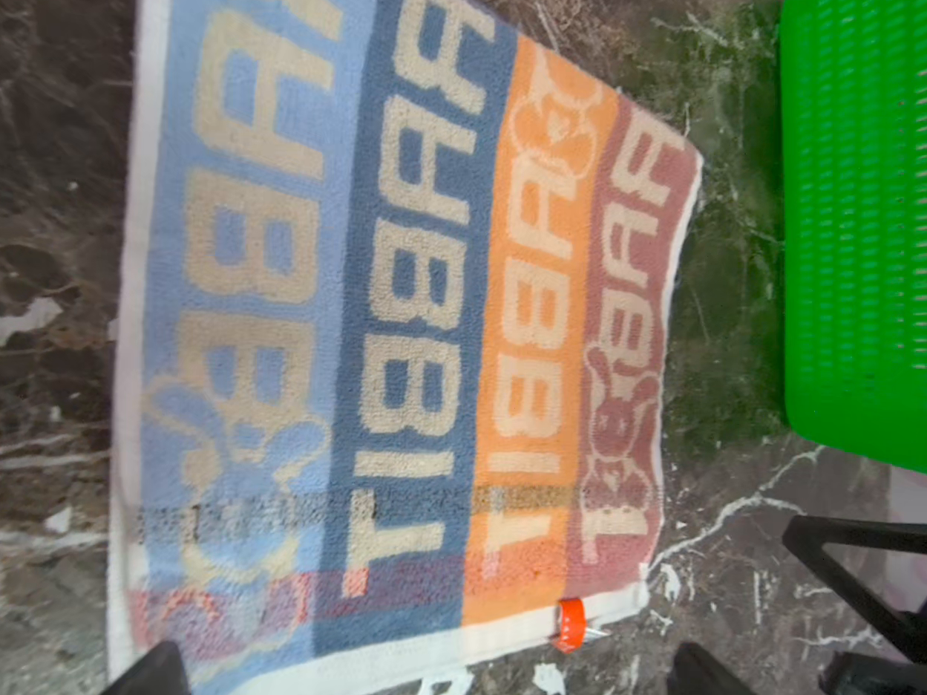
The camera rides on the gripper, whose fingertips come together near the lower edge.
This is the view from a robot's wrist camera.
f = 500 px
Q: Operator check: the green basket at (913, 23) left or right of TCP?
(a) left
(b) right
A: (b) right
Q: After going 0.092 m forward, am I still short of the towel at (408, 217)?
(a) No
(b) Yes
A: (b) Yes
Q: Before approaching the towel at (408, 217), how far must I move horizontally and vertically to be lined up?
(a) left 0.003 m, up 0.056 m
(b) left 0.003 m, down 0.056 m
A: (a) left 0.003 m, up 0.056 m
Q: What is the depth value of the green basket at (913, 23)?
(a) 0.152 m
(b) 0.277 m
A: (b) 0.277 m
